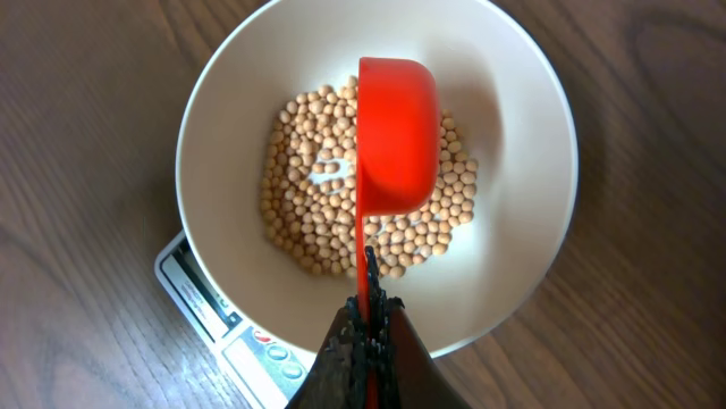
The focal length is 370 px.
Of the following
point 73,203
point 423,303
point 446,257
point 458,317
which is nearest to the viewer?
point 458,317

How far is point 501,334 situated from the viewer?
23.7 centimetres

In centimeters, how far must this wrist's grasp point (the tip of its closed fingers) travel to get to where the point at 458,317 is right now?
7.7

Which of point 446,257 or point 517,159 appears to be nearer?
point 517,159

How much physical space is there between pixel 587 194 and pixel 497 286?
0.423ft

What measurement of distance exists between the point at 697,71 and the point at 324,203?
25.8 centimetres

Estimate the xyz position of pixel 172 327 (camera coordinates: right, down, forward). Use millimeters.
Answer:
(-134, 90, 262)

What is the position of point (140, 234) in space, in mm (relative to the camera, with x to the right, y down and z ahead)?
(-163, 24, 272)

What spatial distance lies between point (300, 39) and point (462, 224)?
129 mm

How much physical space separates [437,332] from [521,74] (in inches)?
4.53

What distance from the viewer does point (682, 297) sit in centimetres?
22.8

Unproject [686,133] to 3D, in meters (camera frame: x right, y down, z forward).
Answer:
(0.212, -0.045, 0.236)

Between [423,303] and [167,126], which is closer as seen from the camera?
[423,303]

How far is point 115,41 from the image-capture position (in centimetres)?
29.0

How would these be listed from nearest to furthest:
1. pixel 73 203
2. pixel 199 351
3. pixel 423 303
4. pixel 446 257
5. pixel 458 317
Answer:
pixel 458 317 → pixel 423 303 → pixel 446 257 → pixel 199 351 → pixel 73 203

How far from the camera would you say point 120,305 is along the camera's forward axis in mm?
268

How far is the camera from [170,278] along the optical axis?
0.824 ft

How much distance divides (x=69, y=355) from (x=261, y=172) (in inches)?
8.35

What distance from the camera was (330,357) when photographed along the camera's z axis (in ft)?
0.239

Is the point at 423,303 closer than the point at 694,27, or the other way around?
the point at 423,303

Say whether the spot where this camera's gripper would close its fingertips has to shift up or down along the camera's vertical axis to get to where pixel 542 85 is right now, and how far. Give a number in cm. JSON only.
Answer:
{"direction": "up", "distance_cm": 8.2}

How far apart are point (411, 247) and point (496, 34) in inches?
4.42

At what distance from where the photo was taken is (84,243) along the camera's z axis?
0.906 feet

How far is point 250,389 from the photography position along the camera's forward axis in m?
0.237

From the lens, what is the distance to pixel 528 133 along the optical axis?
6.40 inches

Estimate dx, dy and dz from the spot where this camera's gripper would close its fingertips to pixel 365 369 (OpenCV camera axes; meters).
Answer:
(0.001, -0.004, -0.026)

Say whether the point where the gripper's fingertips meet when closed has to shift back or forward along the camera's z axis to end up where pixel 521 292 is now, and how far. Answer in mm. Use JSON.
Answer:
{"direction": "forward", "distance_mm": 47}
